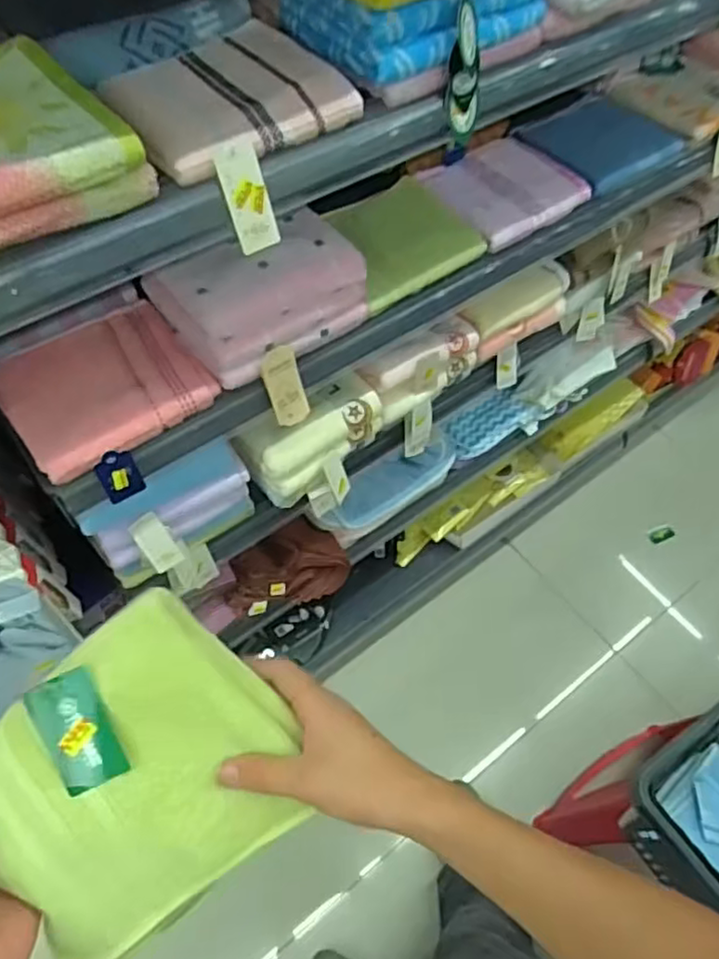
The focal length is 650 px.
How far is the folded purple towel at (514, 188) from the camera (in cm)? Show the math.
Edge pixels: (417, 174), (590, 197)
Physical span ≈ 23.4 cm
Span in pixels = sqrt((590 - 417)^2 + (197 - 174)^2) = 175 px
Depth = focal length * physical span / span in pixels = 650 * 23.4 / 175 = 86.9 cm
